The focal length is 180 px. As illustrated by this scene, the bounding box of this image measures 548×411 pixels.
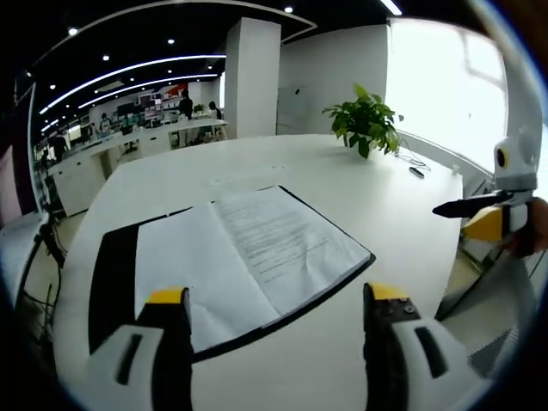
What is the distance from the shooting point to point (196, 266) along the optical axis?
0.814 feet

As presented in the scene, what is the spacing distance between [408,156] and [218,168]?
138.8cm

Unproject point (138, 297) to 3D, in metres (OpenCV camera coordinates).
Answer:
(-0.198, 0.135, 0.184)

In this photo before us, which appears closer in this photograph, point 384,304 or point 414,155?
point 384,304

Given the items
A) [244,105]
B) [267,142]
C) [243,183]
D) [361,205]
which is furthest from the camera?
[244,105]

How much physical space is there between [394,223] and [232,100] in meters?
2.87

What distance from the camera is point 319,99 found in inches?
103.67

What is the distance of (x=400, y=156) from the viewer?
1030mm

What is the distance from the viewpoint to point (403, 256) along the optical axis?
0.900ft

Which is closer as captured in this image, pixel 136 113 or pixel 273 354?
pixel 273 354

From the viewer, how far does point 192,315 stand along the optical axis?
179mm

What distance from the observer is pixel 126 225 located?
319mm

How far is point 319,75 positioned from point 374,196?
3.04 metres

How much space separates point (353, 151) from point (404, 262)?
648 millimetres

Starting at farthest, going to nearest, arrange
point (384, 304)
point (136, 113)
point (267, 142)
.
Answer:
1. point (136, 113)
2. point (267, 142)
3. point (384, 304)

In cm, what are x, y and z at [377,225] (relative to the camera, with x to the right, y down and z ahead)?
(23.1, 4.5, 35.7)

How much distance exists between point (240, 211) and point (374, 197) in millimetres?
379

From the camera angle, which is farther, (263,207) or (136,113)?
(136,113)

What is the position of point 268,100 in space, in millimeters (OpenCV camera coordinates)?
(-90, -1737, 2630)

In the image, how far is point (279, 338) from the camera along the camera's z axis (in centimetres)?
16.9

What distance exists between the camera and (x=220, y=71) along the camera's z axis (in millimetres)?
5104

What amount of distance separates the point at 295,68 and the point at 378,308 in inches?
154.89

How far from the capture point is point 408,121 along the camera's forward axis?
1662mm
